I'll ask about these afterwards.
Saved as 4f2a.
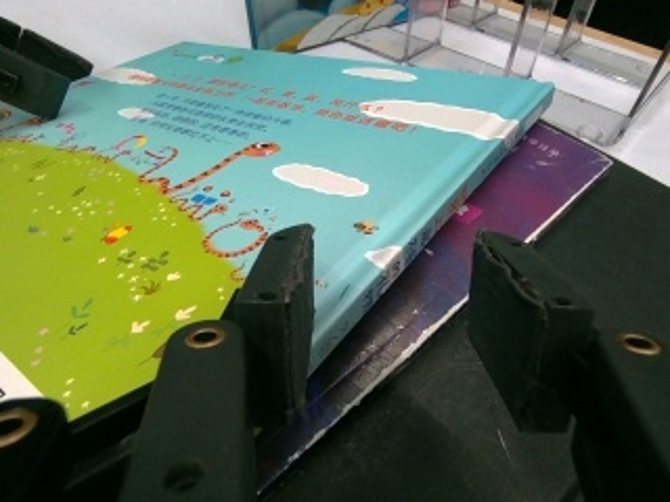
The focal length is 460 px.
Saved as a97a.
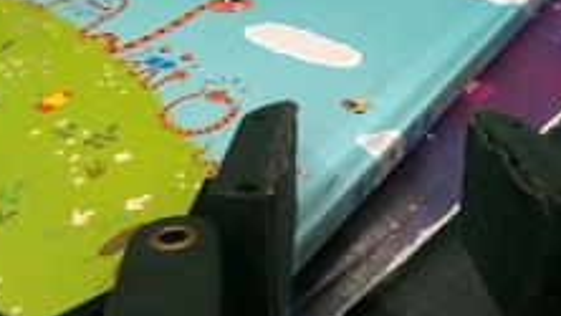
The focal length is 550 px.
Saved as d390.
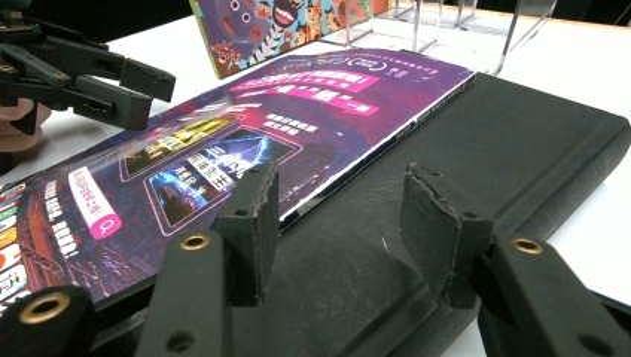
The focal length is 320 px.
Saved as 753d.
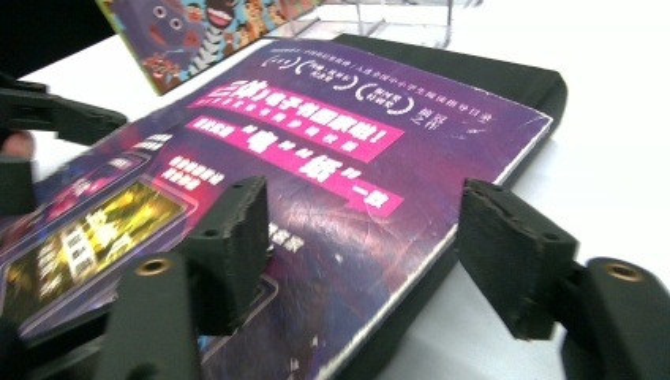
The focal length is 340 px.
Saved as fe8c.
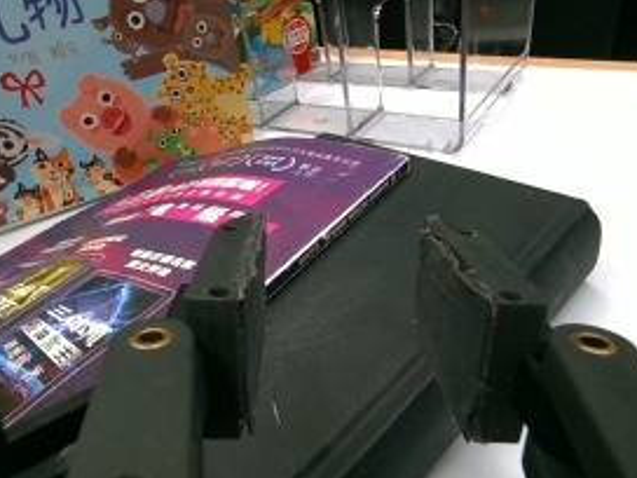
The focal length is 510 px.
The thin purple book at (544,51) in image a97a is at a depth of 6.8 in.
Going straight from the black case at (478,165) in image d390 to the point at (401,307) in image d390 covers 3.1 in.
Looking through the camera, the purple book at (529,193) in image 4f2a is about 6.8 in away.
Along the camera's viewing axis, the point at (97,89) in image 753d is 14.1 in out.
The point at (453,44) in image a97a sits 6.3 in from the camera.
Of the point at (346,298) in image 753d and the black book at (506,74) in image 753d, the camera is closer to the point at (346,298) in image 753d.
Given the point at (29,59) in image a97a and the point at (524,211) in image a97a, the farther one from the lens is the point at (29,59) in image a97a.
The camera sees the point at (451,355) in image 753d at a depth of 4.8 in.
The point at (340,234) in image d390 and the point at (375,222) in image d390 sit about 0.6 in from each other.
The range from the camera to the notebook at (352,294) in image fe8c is 7.0 in.
